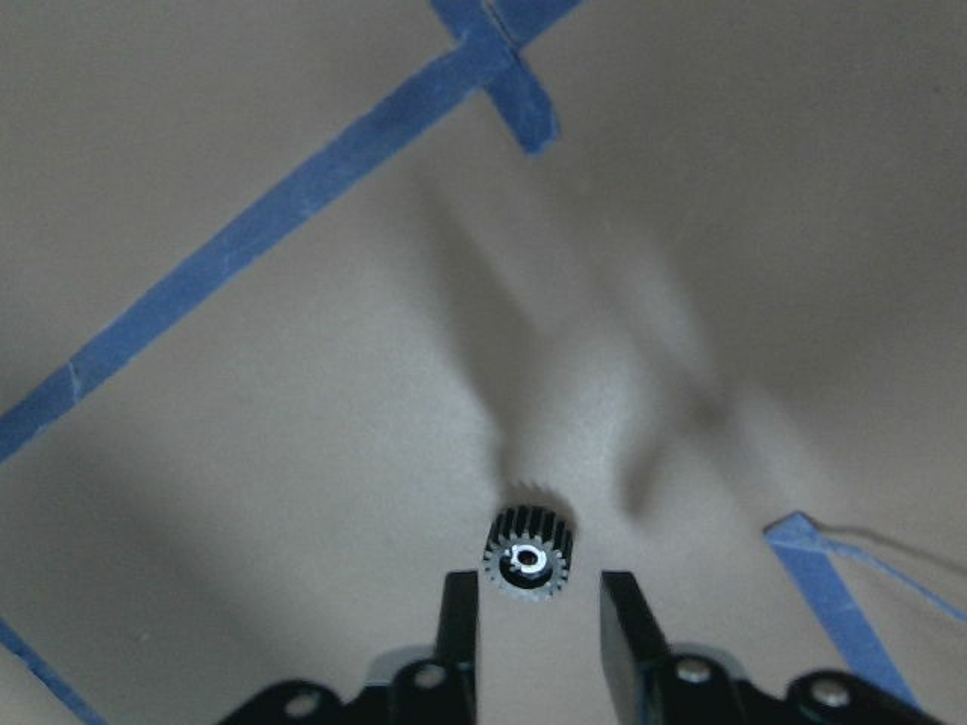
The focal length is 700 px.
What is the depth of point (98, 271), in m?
0.171
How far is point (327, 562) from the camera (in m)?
0.194
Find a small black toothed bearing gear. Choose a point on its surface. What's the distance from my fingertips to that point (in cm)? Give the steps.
Where the fingertips would meet: at (539, 620), depth ~ 16.0 cm
Small black toothed bearing gear: at (529, 542), depth ~ 16.8 cm
Ahead = object depth - fingertip depth = 16.8 - 16.0 = 0.8 cm
Right of the fingertips ~ -0.2 cm
Down from the fingertips ~ -1.5 cm
Distance = sqrt(ahead**2 + right**2 + down**2) = sqrt(0.8**2 + (-0.2)**2 + (-1.5)**2) = 1.7 cm
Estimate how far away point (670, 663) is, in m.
0.116
